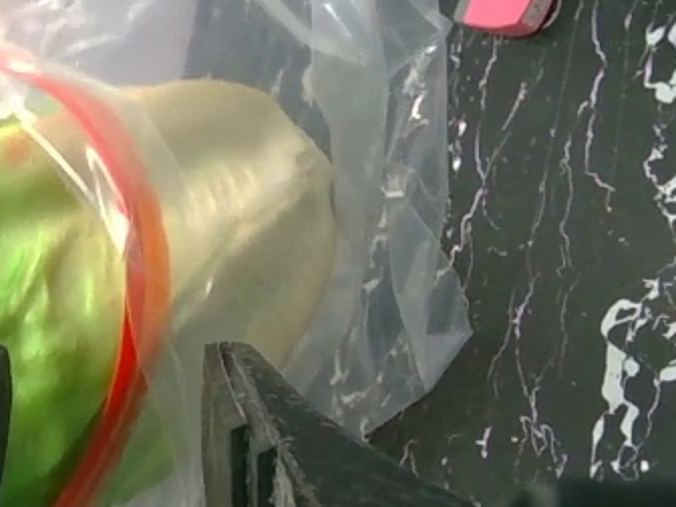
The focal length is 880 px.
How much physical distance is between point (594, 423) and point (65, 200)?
31.4 cm

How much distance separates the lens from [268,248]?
0.211m

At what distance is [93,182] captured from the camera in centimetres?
18.2

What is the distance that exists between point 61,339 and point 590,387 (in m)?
0.315

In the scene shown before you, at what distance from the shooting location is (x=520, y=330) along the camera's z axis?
18.88 inches

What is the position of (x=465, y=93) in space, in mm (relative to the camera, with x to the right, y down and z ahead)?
(72, -96, 547)

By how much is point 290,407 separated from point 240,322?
10.0 cm

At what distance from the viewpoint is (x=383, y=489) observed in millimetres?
83

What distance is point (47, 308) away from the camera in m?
0.178

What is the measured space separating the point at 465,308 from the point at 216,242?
33.0 centimetres

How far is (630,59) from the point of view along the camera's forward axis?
1.503ft

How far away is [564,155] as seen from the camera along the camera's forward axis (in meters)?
0.479

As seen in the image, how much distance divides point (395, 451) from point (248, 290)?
34.8 centimetres

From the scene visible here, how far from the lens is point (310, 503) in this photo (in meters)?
0.076

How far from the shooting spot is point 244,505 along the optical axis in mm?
102

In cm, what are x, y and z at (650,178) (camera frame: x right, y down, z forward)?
(13.8, -3.5, 43.5)

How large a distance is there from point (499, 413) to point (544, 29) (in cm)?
20.9

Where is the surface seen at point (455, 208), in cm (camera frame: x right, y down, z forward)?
(6.5, -2.7, 53.6)
